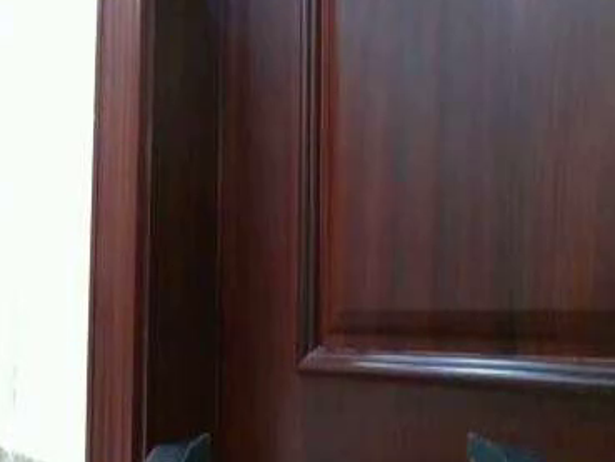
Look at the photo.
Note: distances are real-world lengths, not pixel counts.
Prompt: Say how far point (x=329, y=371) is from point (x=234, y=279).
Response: 14 cm

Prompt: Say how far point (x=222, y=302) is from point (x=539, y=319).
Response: 33 cm

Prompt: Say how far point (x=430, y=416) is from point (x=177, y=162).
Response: 32 cm

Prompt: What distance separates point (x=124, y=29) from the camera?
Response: 56 cm

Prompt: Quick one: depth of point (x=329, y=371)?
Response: 52 cm

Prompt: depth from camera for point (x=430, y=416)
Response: 46 cm

